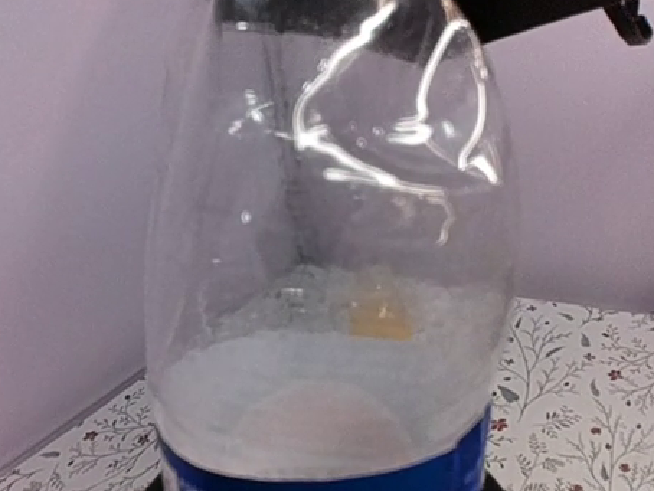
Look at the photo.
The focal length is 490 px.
Camera distance of the spot at (7, 25)? Roughly is fine.
44 cm

What's the z-distance of the spot at (82, 100) from the camera? Roughly is fine.
55 cm

How much is the distance from the spot at (82, 100) to the spot at (163, 15)? Roughly is fine.
18 cm

